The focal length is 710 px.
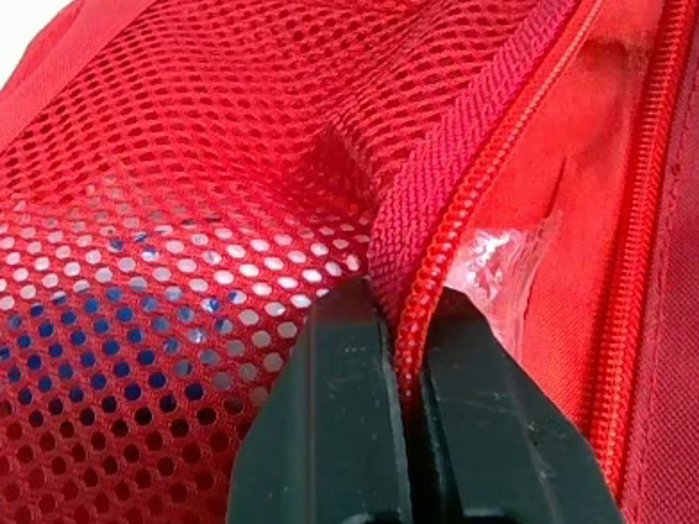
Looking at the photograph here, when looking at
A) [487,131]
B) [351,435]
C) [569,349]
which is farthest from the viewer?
[569,349]

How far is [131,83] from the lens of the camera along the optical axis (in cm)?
12.6

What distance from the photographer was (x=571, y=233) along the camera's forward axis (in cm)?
12.4

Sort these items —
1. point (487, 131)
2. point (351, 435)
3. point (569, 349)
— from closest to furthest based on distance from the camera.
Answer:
point (351, 435) < point (487, 131) < point (569, 349)

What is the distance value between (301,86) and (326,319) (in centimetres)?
6.4

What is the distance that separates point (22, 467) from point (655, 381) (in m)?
0.098

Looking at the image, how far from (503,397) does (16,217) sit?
0.082m

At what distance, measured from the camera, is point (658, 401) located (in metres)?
0.117

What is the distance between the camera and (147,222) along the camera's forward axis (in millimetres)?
106

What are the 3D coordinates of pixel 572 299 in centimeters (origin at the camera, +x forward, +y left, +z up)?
(12.0, -3.7, -0.6)

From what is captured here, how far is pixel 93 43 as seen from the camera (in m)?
0.138

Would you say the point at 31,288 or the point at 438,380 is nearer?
the point at 438,380

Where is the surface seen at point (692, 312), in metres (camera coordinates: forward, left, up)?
(0.125, -0.060, -0.009)

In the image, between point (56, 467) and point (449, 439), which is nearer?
point (449, 439)

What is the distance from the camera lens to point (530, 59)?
9.5 centimetres

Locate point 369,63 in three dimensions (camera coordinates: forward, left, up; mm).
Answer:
(126, -3, 36)

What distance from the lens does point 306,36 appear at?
5.29 inches

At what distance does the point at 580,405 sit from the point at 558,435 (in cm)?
5.1

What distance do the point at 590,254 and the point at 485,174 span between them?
51 millimetres

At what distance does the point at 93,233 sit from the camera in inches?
4.12

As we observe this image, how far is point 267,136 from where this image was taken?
12.2 cm

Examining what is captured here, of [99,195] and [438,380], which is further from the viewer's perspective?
[99,195]
